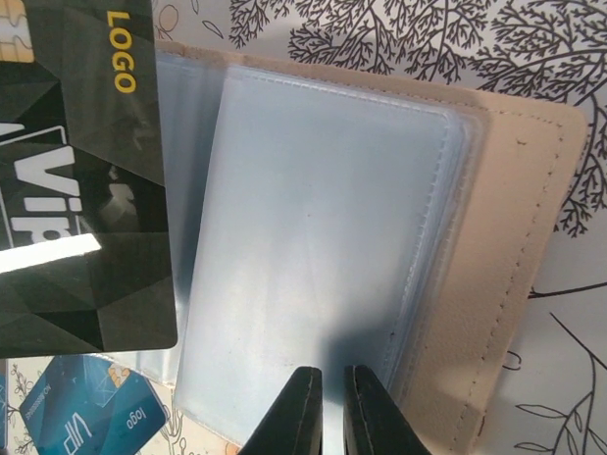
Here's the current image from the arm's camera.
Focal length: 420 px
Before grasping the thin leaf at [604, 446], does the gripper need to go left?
No

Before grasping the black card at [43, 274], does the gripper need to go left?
Yes

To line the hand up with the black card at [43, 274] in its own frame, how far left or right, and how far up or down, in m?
It's 0.070m left and 0.022m up in the gripper's frame.

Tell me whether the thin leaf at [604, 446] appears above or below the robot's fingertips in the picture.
The thin leaf at [604, 446] appears below the robot's fingertips in the picture.

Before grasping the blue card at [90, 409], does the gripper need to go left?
Yes

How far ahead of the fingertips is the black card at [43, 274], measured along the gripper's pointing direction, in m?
Looks like 0.012m.

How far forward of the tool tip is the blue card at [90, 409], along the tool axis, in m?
Still 0.043m.

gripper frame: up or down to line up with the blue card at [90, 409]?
For pointing at the blue card at [90, 409], the required vertical shift in gripper coordinates is down.

